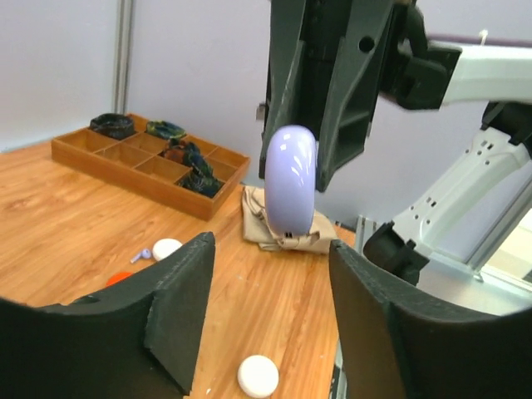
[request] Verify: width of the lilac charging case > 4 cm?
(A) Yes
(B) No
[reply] B
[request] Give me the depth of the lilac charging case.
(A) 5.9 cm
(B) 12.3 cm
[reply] B
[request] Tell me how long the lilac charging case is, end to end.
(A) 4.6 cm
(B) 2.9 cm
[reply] A
